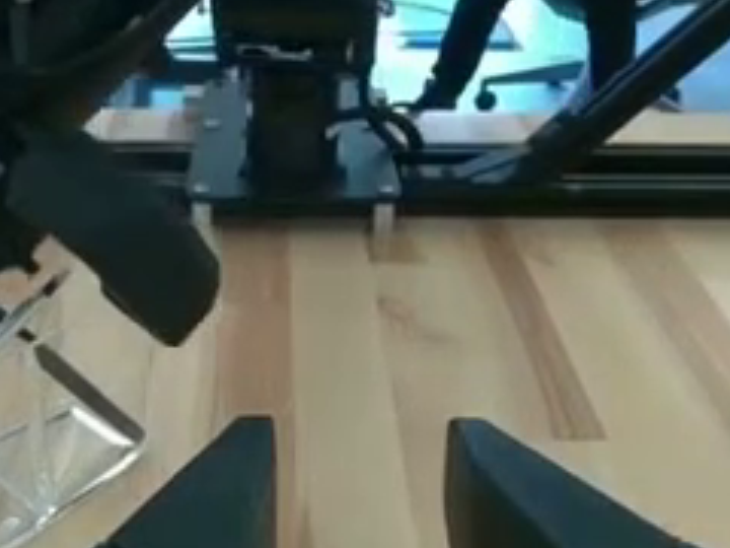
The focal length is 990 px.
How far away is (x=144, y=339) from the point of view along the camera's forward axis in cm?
46.8

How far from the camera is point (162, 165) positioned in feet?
2.037

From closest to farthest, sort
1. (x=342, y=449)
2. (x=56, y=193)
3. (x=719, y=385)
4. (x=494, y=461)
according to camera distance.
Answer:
1. (x=494, y=461)
2. (x=56, y=193)
3. (x=342, y=449)
4. (x=719, y=385)

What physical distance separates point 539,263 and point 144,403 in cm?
24.3

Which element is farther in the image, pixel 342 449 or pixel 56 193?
pixel 342 449

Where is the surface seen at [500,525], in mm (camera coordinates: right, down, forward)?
(12, 22, 87)

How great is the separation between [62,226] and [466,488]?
180mm

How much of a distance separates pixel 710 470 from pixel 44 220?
0.286 meters

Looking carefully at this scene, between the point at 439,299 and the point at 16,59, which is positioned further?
the point at 439,299

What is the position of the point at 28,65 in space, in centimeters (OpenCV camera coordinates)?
(-8.9, -5.5, 25.3)

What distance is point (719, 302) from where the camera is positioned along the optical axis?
52.9cm

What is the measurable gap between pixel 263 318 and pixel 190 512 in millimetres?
413

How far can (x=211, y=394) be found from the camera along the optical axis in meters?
0.432

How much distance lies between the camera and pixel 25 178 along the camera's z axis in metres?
0.239

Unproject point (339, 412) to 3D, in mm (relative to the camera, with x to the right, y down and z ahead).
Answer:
(-12, 60, 426)

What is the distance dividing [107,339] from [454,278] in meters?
0.187

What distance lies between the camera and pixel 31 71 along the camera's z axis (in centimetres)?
25.3

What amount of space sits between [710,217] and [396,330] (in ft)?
0.793

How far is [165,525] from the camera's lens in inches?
3.00

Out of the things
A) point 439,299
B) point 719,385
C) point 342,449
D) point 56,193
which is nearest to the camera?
point 56,193

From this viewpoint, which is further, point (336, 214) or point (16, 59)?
point (336, 214)

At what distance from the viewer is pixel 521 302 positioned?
1.700 ft

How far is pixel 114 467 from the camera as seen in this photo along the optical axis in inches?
15.04
